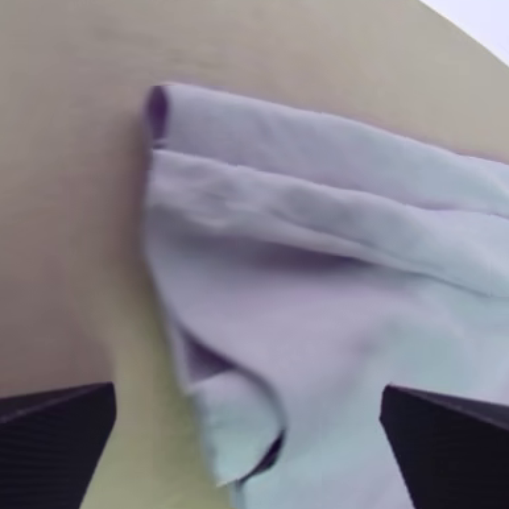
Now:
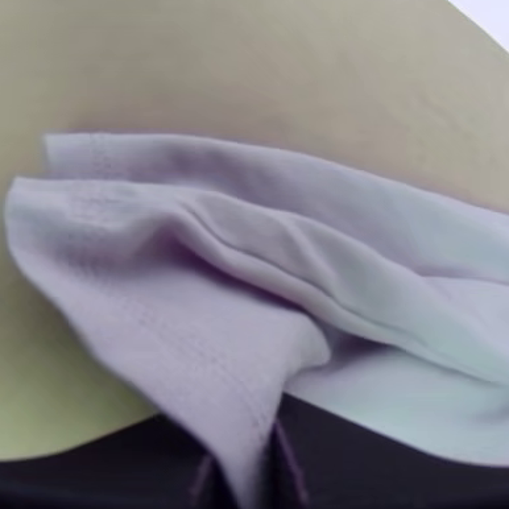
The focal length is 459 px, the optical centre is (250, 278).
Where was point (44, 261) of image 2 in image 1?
moved
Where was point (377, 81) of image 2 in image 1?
[13, 28]
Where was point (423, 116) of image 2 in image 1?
[108, 52]
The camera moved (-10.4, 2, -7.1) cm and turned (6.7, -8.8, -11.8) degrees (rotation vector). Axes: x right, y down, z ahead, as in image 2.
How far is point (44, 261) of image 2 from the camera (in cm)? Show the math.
Match in image 1: it moved, so can't triangulate
Depth ≈ 11.4 cm
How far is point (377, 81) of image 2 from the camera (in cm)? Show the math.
Match in image 1: (13, 28)
Lens distortion: too large to triangulate
Depth ≈ 20.7 cm
